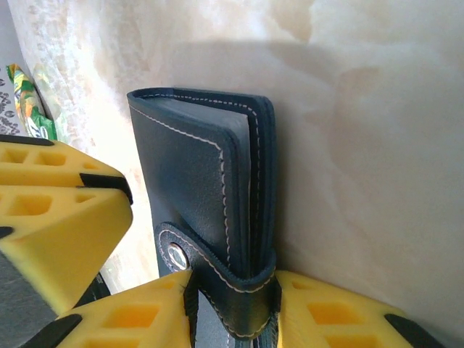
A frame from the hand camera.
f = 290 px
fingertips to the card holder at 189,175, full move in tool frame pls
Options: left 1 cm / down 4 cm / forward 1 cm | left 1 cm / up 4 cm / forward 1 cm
left 1 cm / up 4 cm / forward 1 cm
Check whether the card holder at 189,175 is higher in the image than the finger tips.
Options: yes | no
yes
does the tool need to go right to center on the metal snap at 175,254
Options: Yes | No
No
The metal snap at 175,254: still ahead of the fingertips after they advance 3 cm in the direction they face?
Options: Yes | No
No
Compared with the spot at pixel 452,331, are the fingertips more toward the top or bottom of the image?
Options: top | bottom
top
